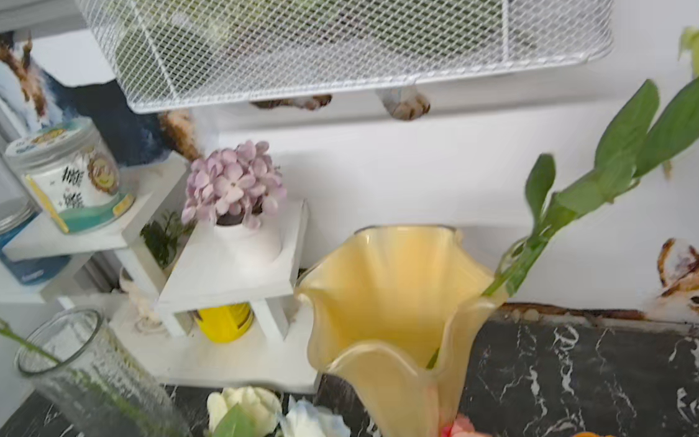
In terms of distance from the camera, does the spot at [258, 246] exceed the spot at [578, 322]? -> No.
What's the depth of the spot at [673, 381] in this frame? -> Approximately 16.5 inches.
Estimate the extra distance from the camera to the spot at [674, 418] compared with the spot at [400, 400]. -> Approximately 3.9 inches.
What's the camera's distance to the spot at [380, 58]? -> Approximately 12.5 inches.
How far into the scene is the spot at [301, 218], counting from the camera? -> Approximately 20.3 inches.
